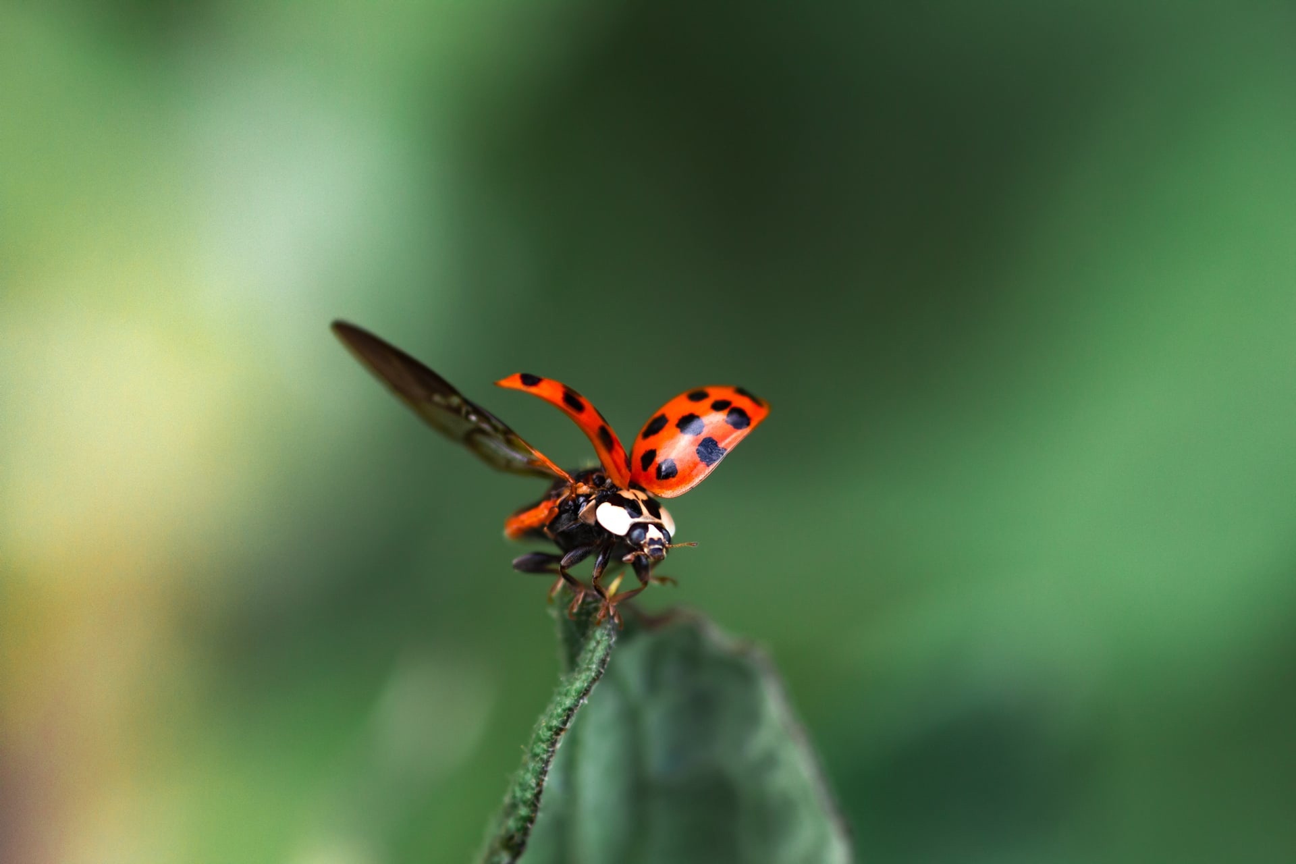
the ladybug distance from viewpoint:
5.5 centimetres
